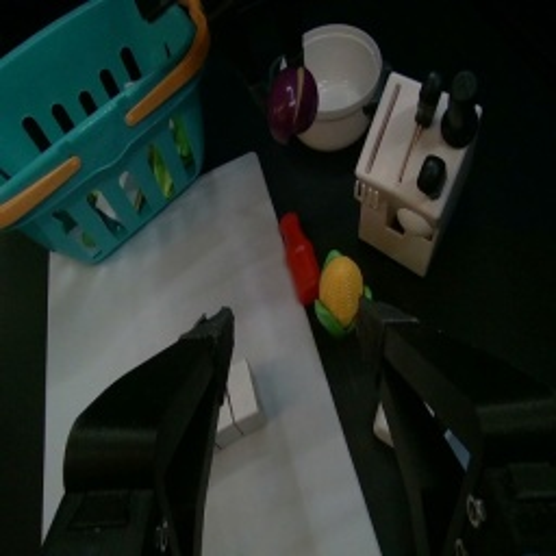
Note to self: check how much farther the pot at 344,87 is from the camera than the white board at 192,270. [cm] Answer in a sentence.
In this image, the pot at 344,87 is behind the white board at 192,270 by roughly 6.4cm.
Where along the depth axis is the white knife block at 413,163, counting from the camera (cm)? Answer in a sentence.
The distance from the camera to the white knife block at 413,163 is 25.0cm.
At what distance from the camera does the teal basket at 98,131 appear (cm)? Answer in a sentence.
Looking through the camera, the teal basket at 98,131 is about 28.7cm away.
